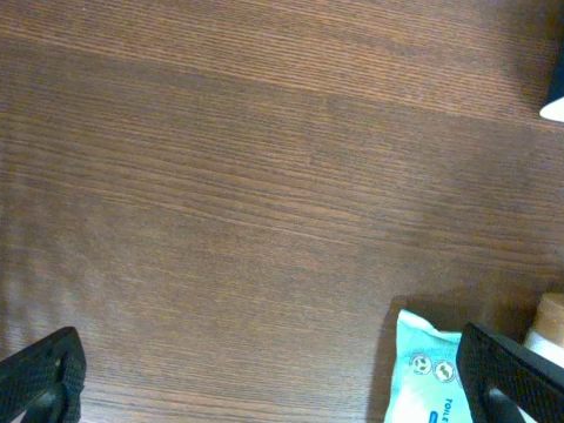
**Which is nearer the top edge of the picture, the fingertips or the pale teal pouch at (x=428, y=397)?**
The fingertips

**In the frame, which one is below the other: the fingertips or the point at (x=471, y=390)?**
The point at (x=471, y=390)

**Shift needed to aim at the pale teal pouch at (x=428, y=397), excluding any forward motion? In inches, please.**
Right: 4.3 inches, then down: 6.4 inches

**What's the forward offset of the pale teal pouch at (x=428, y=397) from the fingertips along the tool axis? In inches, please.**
4.4 inches

